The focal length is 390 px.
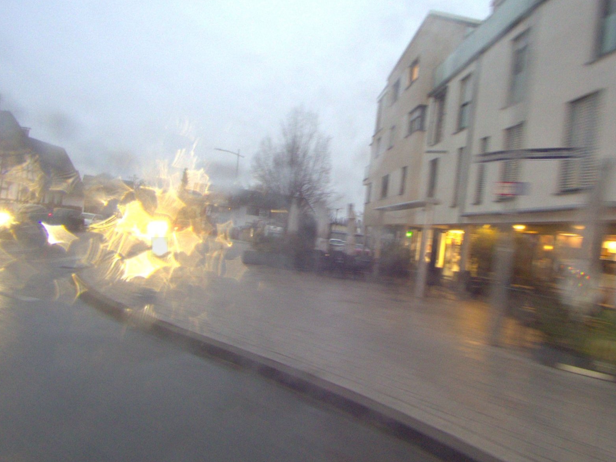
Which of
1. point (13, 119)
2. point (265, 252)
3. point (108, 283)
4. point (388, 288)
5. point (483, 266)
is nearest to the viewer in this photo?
point (108, 283)

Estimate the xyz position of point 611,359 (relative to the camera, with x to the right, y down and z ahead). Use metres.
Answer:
(4.09, 1.66, 4.96)

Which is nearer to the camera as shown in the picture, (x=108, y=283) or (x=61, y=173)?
(x=108, y=283)

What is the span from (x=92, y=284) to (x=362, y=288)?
7.41 metres

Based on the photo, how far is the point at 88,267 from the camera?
12.0m

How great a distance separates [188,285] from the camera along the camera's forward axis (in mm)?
8860

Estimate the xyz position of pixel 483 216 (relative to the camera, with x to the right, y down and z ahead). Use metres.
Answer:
(6.32, -0.52, 13.59)

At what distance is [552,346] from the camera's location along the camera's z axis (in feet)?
17.2

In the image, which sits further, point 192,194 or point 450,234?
point 192,194

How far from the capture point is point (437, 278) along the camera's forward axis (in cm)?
1221

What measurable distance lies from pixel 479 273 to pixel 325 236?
21.3ft

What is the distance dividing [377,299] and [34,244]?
1575cm

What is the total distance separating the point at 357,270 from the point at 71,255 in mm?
10548

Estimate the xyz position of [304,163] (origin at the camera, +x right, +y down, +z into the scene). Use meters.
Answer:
(-0.17, -3.74, 22.37)

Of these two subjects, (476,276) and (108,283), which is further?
(476,276)

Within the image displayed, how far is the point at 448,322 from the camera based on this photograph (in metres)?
7.63

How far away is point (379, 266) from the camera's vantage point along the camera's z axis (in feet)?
54.8

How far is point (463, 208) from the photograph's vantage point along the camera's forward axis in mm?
15296

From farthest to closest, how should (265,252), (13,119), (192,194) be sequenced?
(192,194), (13,119), (265,252)

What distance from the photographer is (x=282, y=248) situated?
16.6m

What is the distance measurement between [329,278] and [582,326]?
32.6 feet

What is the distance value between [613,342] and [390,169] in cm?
2031

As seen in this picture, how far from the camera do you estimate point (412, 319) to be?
725 cm
